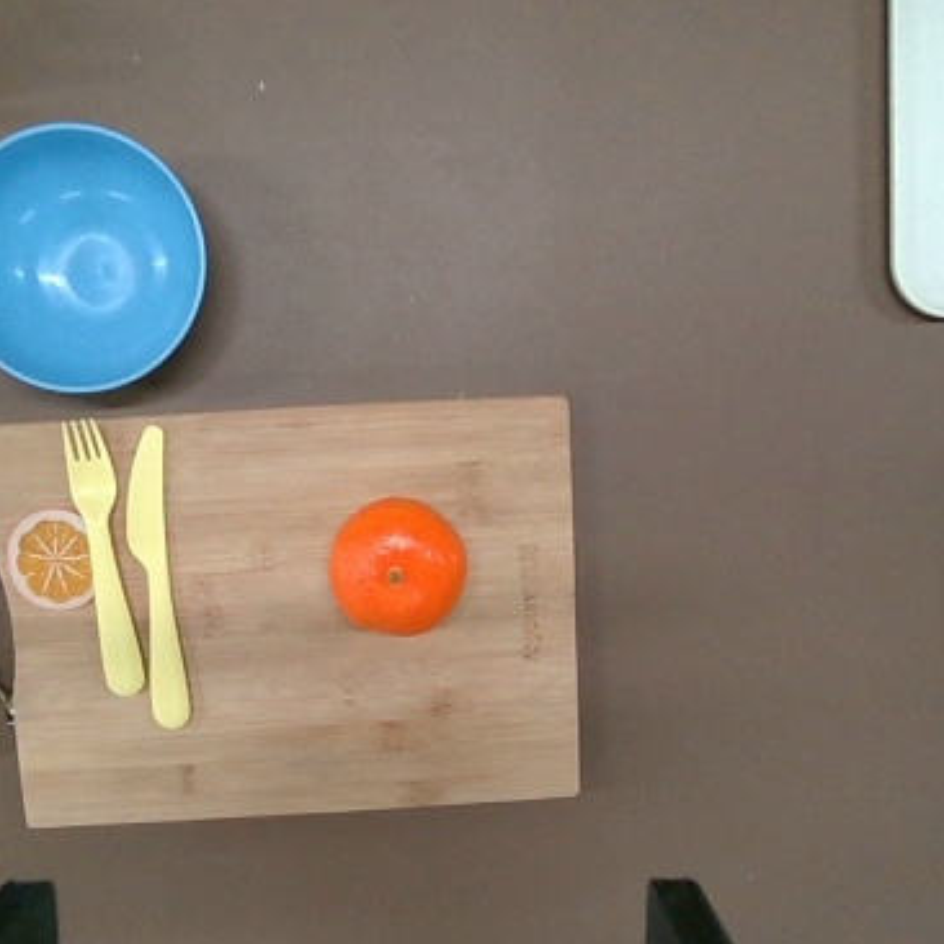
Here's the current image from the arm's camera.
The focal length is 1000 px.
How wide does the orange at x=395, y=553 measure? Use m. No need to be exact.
About 0.07 metres.
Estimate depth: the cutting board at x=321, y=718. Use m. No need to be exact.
0.58 metres or so.
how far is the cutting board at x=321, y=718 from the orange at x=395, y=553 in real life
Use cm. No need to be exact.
Roughly 13 centimetres.
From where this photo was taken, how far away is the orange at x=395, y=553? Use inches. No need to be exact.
Maybe 20 inches.
